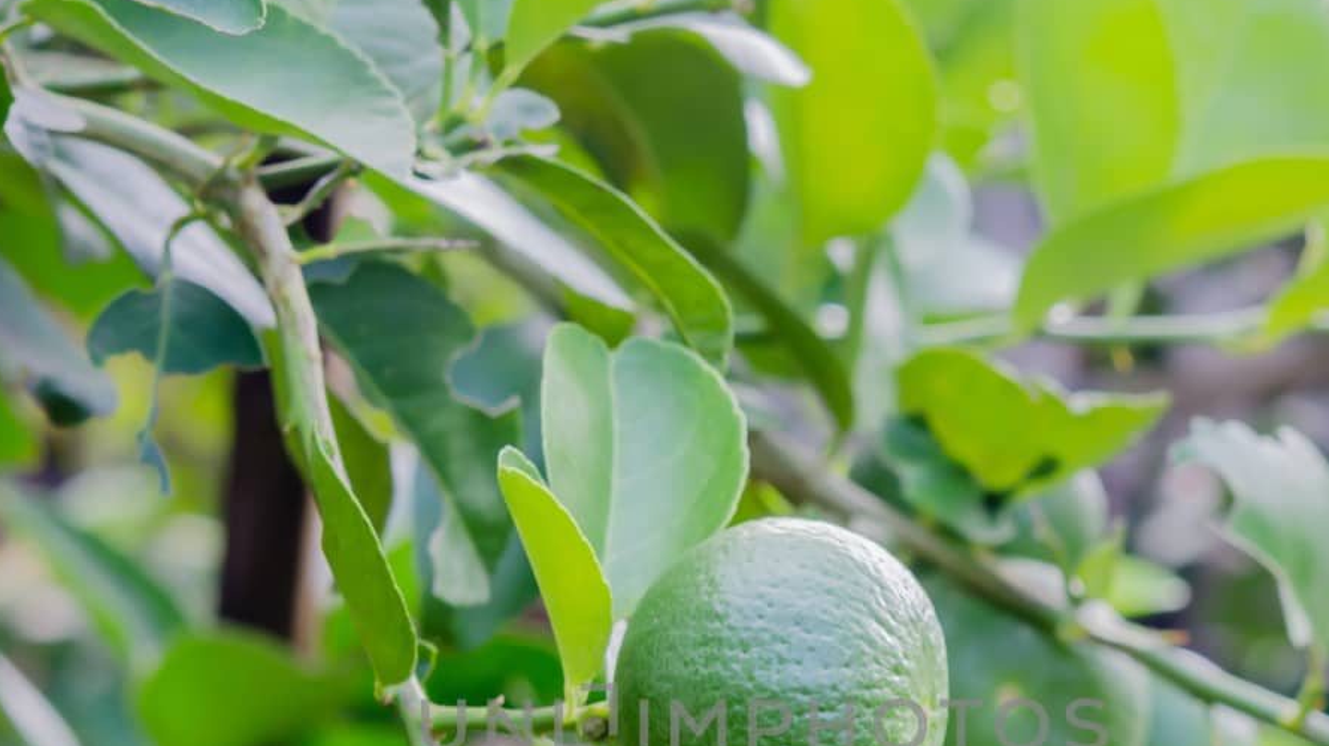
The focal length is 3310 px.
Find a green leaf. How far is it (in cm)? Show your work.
Position in the image: (253, 72)
Endpoints: (27, 0), (415, 133)
Span in the image = √((415 - 27)² + (133 - 0)²) = 410 px
Physical span ≈ 5.3 cm
Depth = focal length · physical span / span in the image = 3310 · 5.3 / 410 = 42.8 cm
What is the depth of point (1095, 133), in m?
0.59
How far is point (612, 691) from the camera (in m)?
0.42
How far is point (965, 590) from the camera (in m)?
0.58
